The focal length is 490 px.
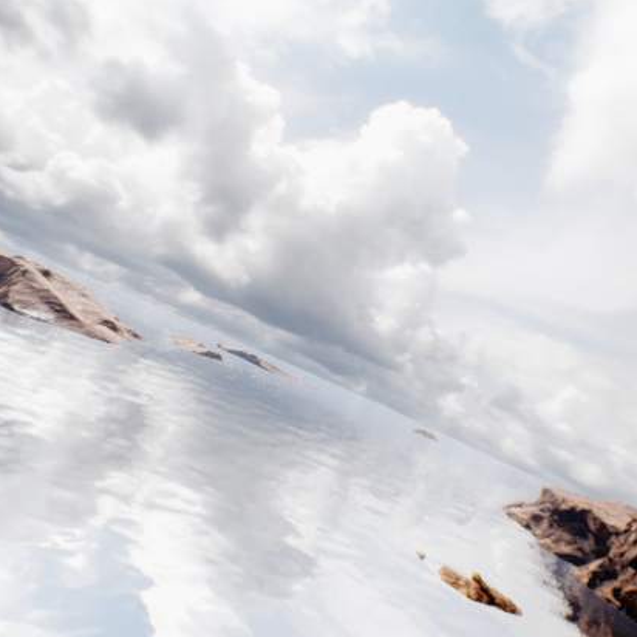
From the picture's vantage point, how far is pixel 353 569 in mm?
52668

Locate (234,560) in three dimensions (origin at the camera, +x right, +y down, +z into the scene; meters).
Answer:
(-7.47, 21.21, 42.77)

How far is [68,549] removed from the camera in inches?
1318

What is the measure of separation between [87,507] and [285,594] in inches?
707

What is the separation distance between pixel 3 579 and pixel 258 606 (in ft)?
59.1

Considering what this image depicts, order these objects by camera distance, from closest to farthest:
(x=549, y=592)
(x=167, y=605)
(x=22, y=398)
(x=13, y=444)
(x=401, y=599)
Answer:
1. (x=167, y=605)
2. (x=13, y=444)
3. (x=401, y=599)
4. (x=22, y=398)
5. (x=549, y=592)

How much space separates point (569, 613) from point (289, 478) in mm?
43907

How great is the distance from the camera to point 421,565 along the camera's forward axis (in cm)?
6417

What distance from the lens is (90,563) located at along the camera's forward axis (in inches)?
1301

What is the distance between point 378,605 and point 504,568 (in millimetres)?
43929

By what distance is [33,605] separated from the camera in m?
27.0

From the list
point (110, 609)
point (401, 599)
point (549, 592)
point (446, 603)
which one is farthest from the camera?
point (549, 592)

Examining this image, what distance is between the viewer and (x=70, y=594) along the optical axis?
29.2 metres

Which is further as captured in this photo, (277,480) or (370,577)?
(277,480)

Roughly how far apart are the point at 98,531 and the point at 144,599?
807cm

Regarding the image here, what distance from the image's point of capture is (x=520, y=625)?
58.8 metres

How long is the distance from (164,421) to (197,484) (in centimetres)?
2330

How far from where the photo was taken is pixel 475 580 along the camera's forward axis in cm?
6275

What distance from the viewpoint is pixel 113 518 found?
132 ft

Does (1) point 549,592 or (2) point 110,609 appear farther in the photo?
(1) point 549,592

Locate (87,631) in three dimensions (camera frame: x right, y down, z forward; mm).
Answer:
(-12975, 17569, 26968)

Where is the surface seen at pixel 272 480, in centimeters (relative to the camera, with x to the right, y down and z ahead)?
(-688, 2378, 7185)

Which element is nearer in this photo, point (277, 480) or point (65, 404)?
point (65, 404)
